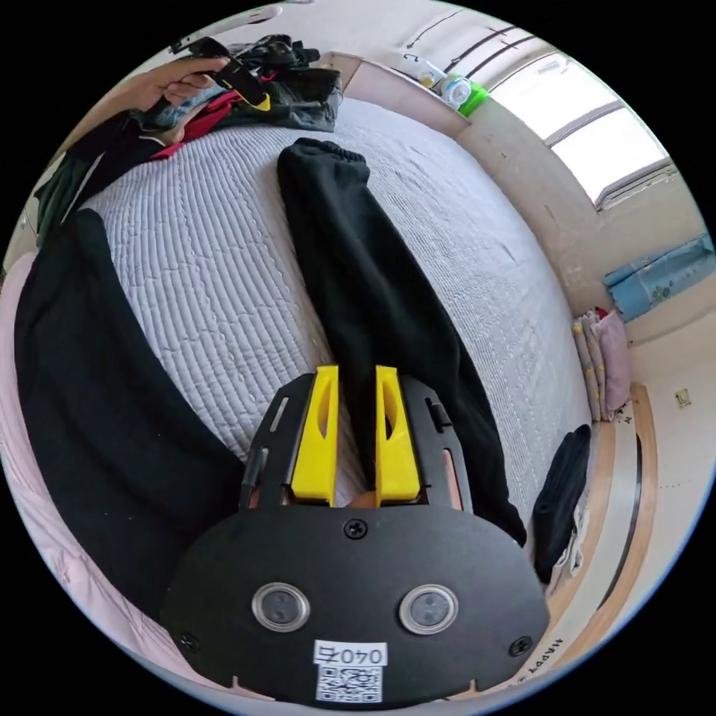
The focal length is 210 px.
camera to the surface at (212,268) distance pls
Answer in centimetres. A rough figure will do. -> 18
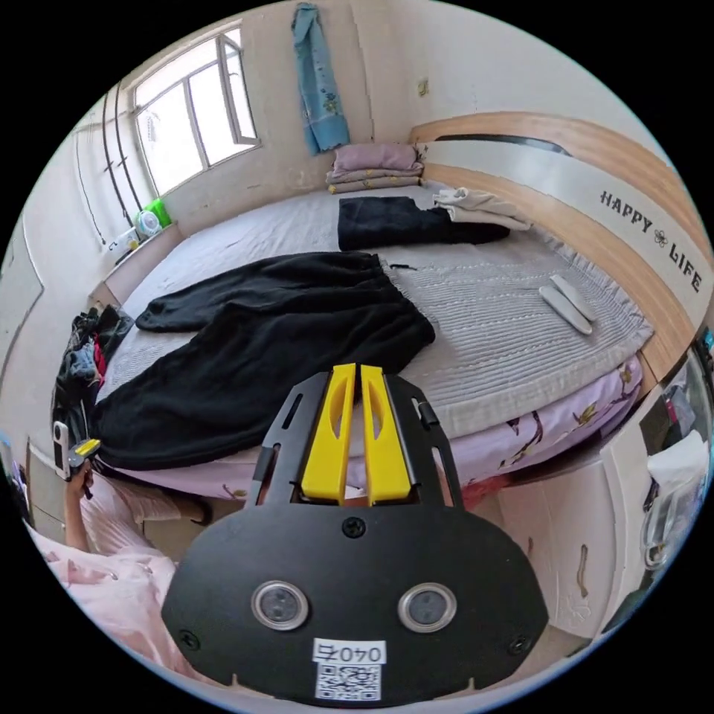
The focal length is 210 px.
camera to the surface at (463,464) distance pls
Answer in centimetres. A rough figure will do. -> 24
